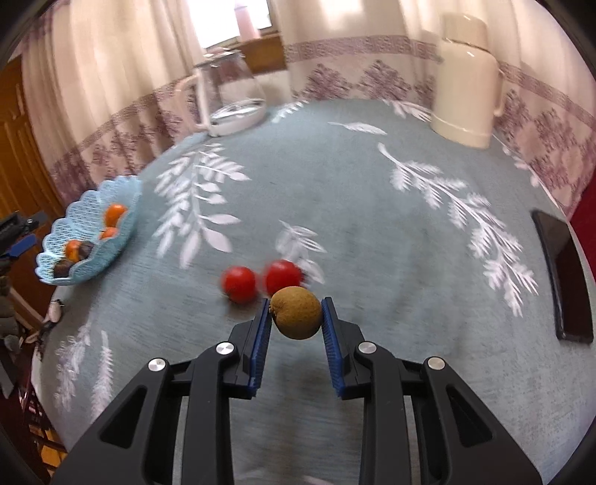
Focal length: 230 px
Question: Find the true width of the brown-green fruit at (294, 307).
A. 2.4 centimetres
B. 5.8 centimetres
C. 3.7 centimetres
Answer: A.

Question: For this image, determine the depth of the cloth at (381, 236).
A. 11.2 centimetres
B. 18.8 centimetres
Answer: B.

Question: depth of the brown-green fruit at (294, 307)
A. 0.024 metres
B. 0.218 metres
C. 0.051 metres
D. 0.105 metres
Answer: D.

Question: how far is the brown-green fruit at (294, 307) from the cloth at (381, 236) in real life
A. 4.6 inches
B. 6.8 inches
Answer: A.

